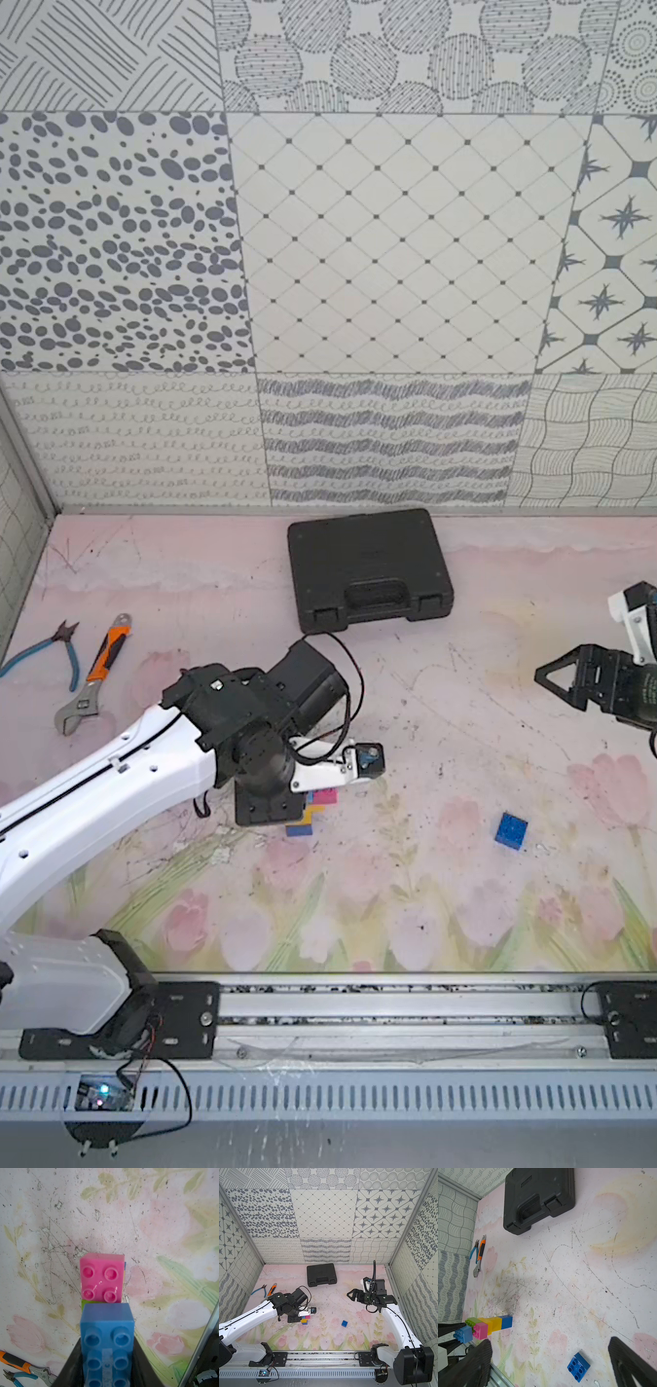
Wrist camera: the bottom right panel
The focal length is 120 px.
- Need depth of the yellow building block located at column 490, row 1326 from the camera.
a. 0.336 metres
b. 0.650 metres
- a
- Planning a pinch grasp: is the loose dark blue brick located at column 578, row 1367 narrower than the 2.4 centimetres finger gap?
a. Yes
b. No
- b
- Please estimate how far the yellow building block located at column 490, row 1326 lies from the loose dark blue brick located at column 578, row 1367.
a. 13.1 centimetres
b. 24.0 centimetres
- b
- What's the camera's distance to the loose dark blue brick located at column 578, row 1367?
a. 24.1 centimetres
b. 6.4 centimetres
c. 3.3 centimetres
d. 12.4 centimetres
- a
